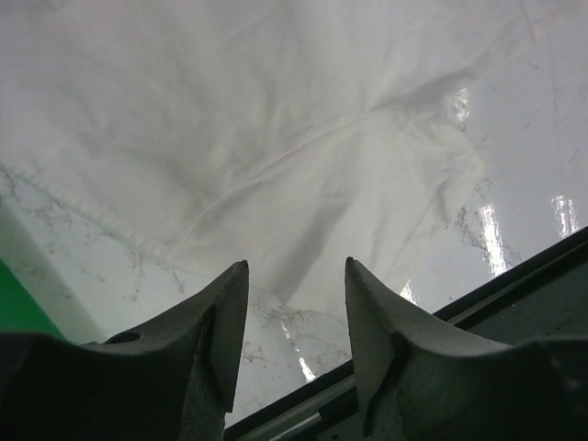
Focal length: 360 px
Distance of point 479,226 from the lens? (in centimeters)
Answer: 30 centimeters
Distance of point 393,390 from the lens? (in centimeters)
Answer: 7 centimeters
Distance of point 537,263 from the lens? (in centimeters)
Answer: 33 centimeters
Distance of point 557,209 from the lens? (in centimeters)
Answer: 32 centimeters
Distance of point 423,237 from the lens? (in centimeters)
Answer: 29 centimeters
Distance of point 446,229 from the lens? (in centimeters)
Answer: 29 centimeters
